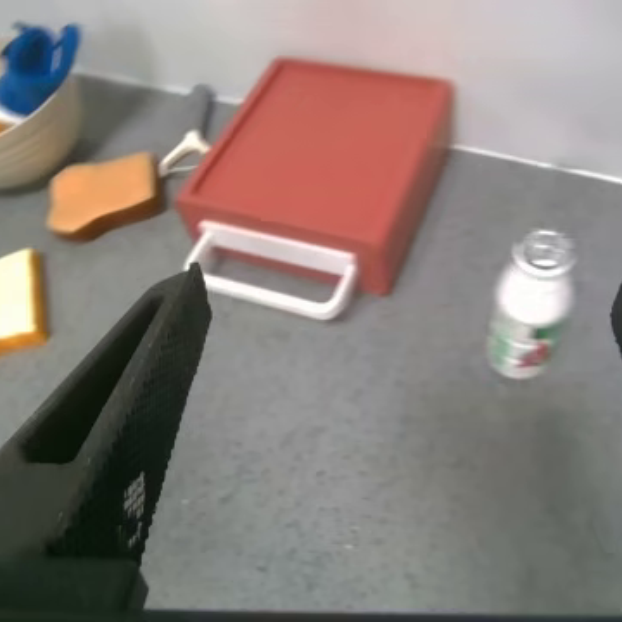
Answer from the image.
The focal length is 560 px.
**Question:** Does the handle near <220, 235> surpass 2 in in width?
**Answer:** yes

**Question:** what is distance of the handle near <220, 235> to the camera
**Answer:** 50.5 cm

